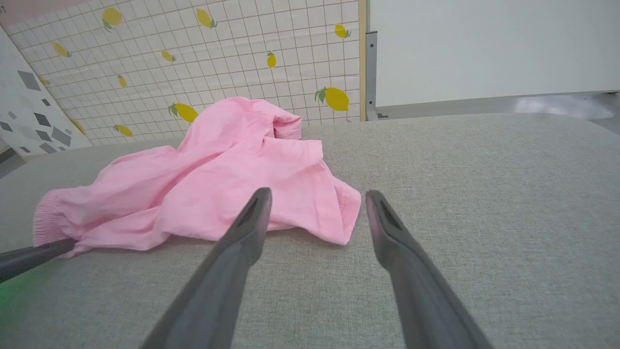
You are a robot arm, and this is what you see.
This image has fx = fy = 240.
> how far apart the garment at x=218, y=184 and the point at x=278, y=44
~66.7 cm
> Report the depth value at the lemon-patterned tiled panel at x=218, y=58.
~80.3 cm
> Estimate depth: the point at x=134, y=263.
~21.1 cm
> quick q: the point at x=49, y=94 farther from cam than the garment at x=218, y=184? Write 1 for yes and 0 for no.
1
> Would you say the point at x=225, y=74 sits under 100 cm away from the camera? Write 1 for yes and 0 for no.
1
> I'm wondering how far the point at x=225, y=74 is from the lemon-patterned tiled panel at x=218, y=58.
~5.5 cm
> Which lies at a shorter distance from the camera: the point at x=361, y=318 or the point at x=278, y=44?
the point at x=361, y=318
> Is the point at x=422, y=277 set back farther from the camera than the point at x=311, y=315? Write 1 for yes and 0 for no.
0
